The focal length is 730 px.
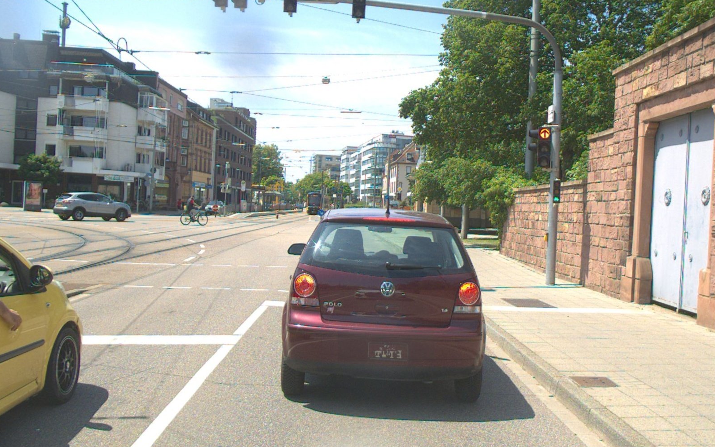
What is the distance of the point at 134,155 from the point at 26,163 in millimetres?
12405

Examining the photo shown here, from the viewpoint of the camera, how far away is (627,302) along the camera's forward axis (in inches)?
470

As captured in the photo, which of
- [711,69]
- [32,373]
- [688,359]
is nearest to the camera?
[32,373]

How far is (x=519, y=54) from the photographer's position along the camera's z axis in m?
27.5

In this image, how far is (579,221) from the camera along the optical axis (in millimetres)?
15439

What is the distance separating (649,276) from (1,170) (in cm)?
6853

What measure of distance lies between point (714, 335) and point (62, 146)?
71.0m

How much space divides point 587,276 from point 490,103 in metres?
14.7

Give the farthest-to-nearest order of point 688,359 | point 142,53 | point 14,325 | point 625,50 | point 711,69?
1. point 625,50
2. point 142,53
3. point 711,69
4. point 688,359
5. point 14,325

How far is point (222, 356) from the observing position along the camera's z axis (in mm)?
7079

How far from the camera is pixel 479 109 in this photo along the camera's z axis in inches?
1035

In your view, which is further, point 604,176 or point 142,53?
point 142,53

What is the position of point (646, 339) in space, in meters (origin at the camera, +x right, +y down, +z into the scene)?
(3.29, 1.26, 8.18)

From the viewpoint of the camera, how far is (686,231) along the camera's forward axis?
424 inches

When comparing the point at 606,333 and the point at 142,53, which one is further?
the point at 142,53

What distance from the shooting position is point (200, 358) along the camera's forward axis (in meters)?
7.00

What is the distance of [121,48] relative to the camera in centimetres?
2020

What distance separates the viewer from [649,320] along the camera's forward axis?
9.85m

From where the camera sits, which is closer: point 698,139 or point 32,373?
point 32,373

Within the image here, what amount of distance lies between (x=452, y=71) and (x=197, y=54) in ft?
31.9

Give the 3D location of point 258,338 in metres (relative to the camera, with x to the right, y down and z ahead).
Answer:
(-1.09, 1.21, 8.10)

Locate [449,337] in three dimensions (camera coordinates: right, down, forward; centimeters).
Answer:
(67, 79, 526)

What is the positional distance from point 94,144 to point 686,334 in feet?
228
